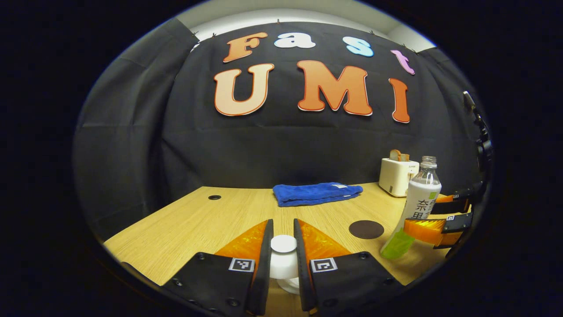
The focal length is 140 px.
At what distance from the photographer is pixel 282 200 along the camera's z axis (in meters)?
0.492

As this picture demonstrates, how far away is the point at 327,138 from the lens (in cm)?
62.1

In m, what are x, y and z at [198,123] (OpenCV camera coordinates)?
(-0.422, -0.210, 0.597)

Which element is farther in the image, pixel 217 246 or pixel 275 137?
pixel 275 137

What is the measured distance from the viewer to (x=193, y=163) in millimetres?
640

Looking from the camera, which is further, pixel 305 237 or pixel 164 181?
pixel 164 181

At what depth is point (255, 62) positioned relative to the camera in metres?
0.551

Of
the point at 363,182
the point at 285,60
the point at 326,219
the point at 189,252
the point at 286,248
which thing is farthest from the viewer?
the point at 363,182

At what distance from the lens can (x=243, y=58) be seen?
21.62 inches

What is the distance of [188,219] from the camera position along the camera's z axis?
32.9 centimetres

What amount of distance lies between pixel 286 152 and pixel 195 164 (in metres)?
0.480

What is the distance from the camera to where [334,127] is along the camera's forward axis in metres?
0.606

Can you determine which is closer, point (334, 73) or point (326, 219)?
point (326, 219)

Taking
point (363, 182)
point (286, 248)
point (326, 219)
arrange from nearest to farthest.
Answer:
1. point (286, 248)
2. point (326, 219)
3. point (363, 182)

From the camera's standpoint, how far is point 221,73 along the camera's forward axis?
55.9cm

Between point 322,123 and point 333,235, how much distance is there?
1.698 feet

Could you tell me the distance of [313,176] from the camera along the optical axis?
0.671m

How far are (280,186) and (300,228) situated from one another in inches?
19.28

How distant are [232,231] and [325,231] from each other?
247 mm

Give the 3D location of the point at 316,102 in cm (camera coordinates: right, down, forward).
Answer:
(15.6, -30.1, 58.2)

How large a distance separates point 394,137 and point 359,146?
223 millimetres

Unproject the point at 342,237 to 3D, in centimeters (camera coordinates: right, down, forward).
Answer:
(15.0, 21.9, 27.8)

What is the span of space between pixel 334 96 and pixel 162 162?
0.984 metres
